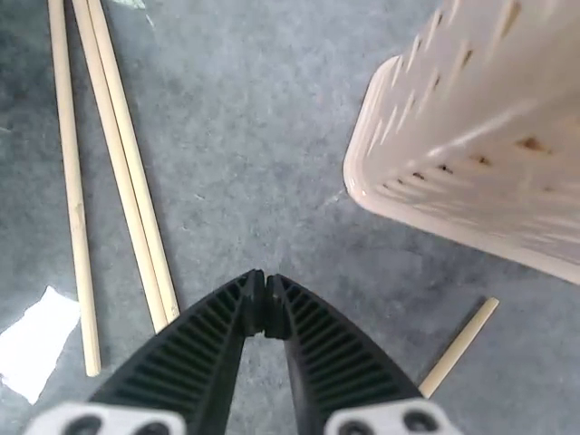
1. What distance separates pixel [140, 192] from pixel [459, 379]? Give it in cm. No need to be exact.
16cm
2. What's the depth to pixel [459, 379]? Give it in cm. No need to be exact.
18cm
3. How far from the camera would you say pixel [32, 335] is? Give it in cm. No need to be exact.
17cm
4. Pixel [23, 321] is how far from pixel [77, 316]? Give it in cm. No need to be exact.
2cm
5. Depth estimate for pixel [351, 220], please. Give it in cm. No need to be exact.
18cm
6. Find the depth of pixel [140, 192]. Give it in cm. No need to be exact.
17cm
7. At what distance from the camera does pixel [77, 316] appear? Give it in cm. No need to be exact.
17cm
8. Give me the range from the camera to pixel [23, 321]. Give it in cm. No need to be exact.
17cm
